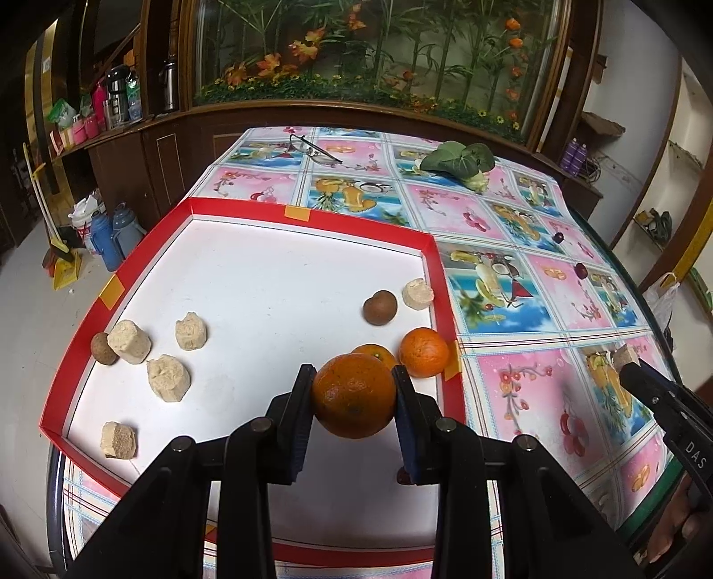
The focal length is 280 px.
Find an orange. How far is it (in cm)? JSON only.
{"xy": [353, 394], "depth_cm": 9.4}
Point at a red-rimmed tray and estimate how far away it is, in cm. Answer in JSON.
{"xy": [250, 212], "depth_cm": 24.2}
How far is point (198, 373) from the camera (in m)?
0.147
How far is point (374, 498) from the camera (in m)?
0.119
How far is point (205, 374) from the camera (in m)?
0.148
